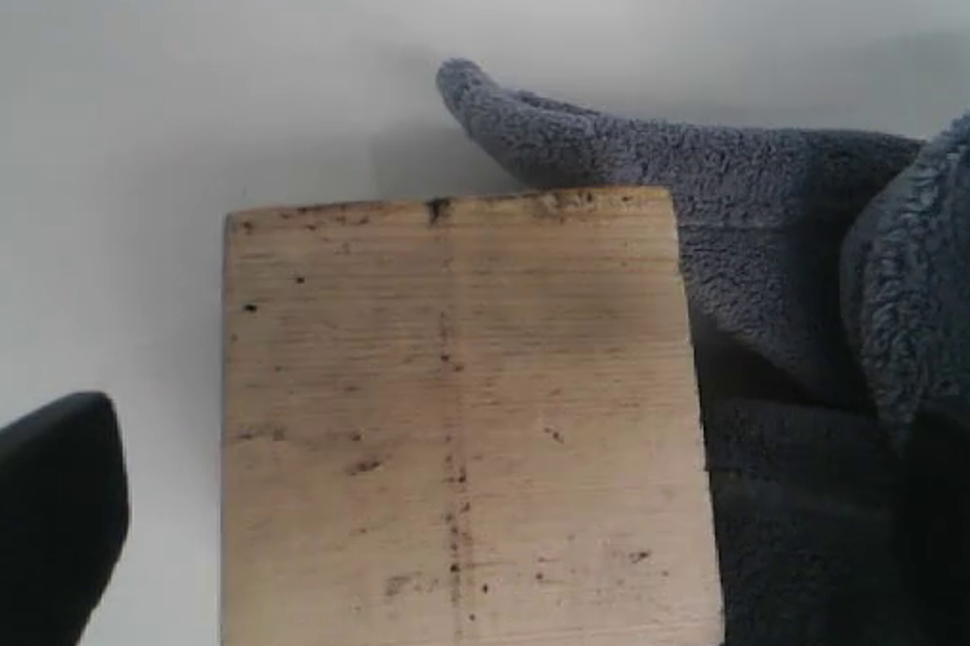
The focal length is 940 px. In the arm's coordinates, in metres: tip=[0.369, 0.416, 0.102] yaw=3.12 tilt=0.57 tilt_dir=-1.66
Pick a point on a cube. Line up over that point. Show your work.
Cube: pixel (462, 432)
Going straight down, the gripper lands at: (497, 501)
Offset right in the image ≈ -0.005 m
Offset up in the image ≈ 0.011 m
Image right, in the arm's axes = (cos(yaw), sin(yaw)) = (cos(3.12), sin(3.12)) = (-1.000, 0.022)
Image up, in the arm's axes = (-sin(yaw), cos(yaw)) = (-0.022, -1.000)
Move = offset right × image right + offset up × image up = -0.005 × (-1.000, 0.022) + 0.011 × (-0.022, -1.000) = (0.005, -0.011) m
Target = tip + move = (0.369, 0.416) + (0.005, -0.011) = (0.374, 0.405) m
Length of the move = √(0.005² + (-0.011)²) = 0.012 m
Already lined up (within 0.02 m)? 0.012 < 0.02, so yes
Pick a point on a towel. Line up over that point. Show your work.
Towel: pixel (811, 267)
Going straight down, the gripper lands at: (497, 501)
Offset right in the image ≈ 0.070 m
Offset up in the image ≈ 0.048 m
Image right, in the arm's axes = (cos(yaw), sin(yaw)) = (cos(3.12), sin(3.12)) = (-1.000, 0.022)
Image up, in the arm's axes = (-sin(yaw), cos(yaw)) = (-0.022, -1.000)
Move = offset right × image right + offset up × image up = 0.070 × (-1.000, 0.022) + 0.048 × (-0.022, -1.000) = (-0.071, -0.046) m
Target = tip + move = (0.369, 0.416) + (-0.071, -0.046) = (0.298, 0.370) m
Length of the move = √((-0.071)² + (-0.046)²) = 0.085 m
Already lined up (within 0.02 m)? 0.085 ≥ 0.02, so no
